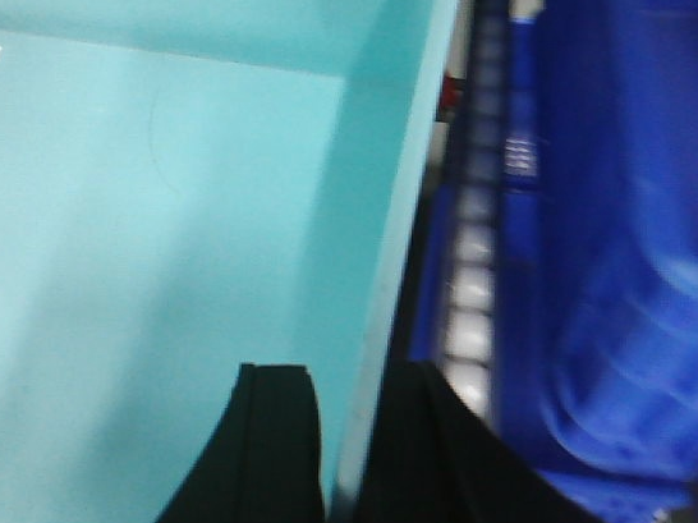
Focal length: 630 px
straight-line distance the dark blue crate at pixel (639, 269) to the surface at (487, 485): 18.0 centimeters.
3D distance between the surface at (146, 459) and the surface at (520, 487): 16.4 centimeters.
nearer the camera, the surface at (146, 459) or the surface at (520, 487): The surface at (520, 487).
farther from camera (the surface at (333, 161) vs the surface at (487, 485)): The surface at (333, 161).
